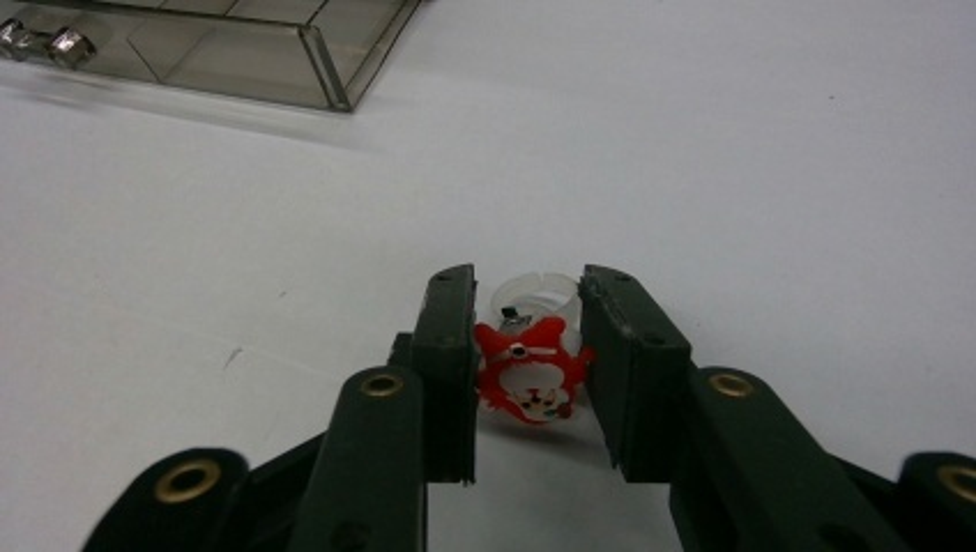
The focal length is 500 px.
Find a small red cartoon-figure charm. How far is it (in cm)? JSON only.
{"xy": [530, 376], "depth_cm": 8.5}
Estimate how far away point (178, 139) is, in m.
0.166
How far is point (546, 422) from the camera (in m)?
0.089
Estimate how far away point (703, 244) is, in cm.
12.7
